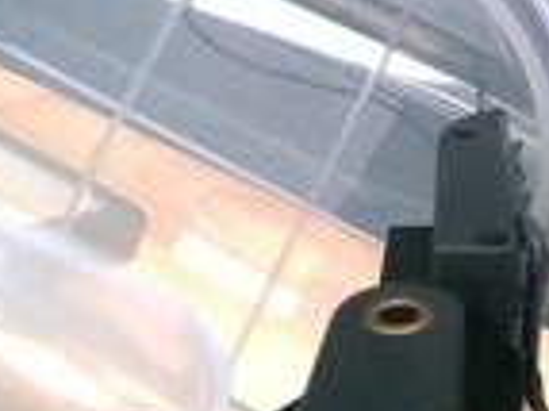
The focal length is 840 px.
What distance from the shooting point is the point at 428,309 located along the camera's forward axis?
70 millimetres

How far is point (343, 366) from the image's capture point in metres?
0.065

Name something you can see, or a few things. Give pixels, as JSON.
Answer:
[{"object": "lid", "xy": [512, 24]}]

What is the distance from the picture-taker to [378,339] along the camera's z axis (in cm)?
6.7

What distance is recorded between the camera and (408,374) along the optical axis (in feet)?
0.208
